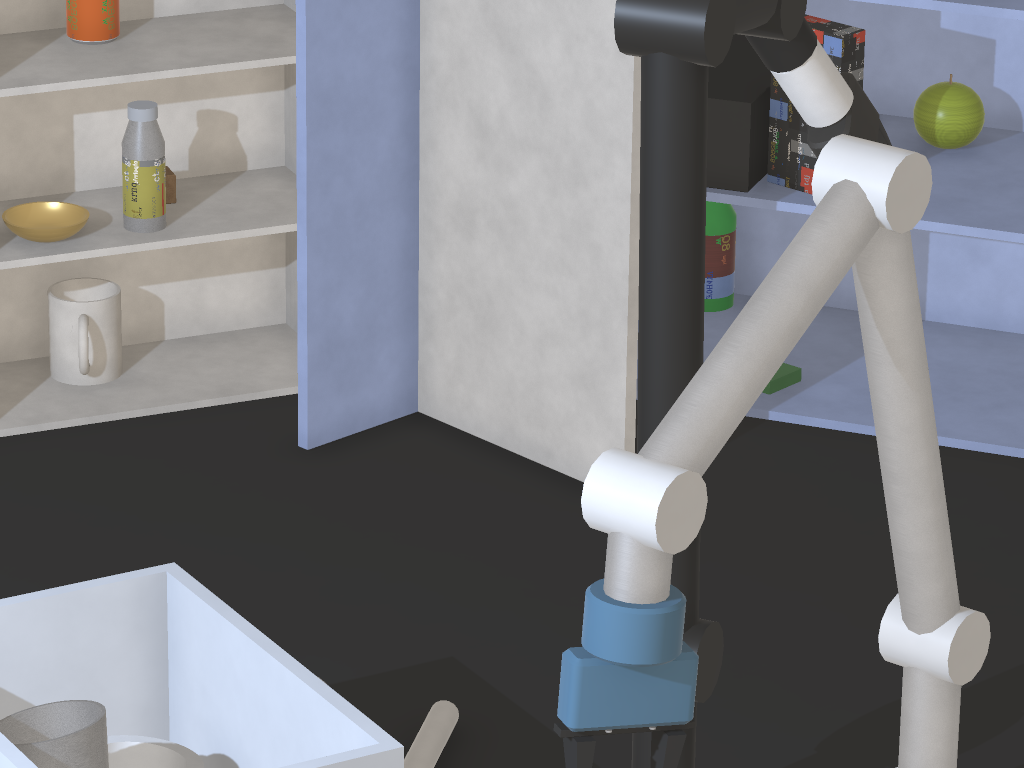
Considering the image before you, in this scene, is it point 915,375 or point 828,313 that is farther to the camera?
point 828,313

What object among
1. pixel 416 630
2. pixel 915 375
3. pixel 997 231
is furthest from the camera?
pixel 997 231

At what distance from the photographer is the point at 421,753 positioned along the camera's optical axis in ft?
11.546

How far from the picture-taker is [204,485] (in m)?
4.116

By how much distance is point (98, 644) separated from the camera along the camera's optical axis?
132.59 inches

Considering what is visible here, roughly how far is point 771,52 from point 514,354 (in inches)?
26.27

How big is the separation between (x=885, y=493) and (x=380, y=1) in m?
0.994

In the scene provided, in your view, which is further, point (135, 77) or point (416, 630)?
point (135, 77)

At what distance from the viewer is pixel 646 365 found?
3257mm

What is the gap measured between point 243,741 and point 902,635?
1.750 feet

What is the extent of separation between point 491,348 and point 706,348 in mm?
352

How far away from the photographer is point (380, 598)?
3872mm

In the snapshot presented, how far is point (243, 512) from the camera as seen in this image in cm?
405.5

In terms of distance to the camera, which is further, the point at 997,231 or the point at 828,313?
the point at 828,313

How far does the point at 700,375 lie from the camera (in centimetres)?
306.8

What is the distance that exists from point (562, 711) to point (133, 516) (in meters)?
1.060

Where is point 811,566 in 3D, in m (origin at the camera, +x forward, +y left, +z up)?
(3.953, -0.278, -0.170)

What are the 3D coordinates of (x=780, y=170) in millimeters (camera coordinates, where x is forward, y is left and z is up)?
(4252, -269, 213)

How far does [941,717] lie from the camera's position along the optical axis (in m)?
3.412

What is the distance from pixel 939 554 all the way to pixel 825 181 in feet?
1.151

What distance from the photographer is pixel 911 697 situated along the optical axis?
3413mm

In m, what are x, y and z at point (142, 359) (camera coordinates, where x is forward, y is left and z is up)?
(4.410, 0.383, 0.025)

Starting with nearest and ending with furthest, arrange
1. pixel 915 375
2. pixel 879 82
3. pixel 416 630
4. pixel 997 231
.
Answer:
pixel 915 375 < pixel 416 630 < pixel 997 231 < pixel 879 82
